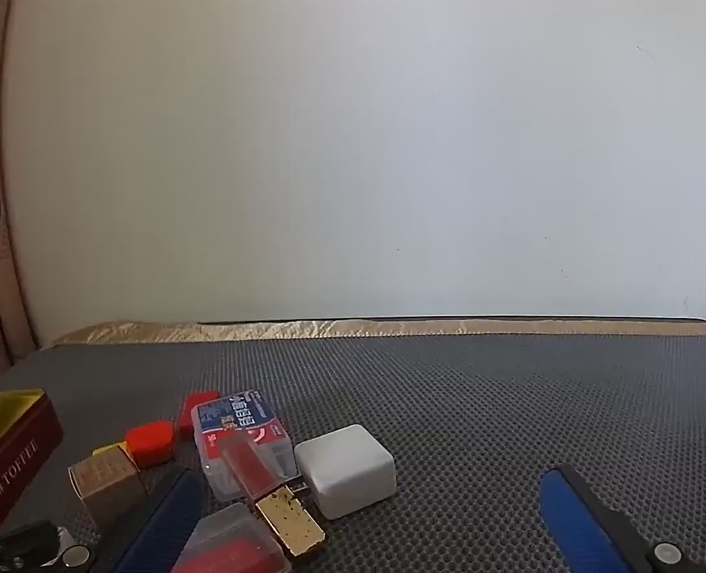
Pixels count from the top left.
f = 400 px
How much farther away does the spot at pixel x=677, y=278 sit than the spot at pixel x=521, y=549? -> 0.340 m.
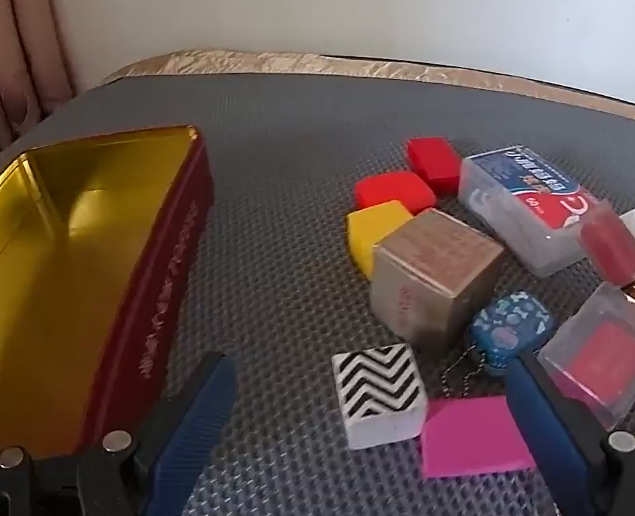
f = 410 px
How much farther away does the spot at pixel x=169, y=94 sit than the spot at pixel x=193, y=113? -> 0.069 m.
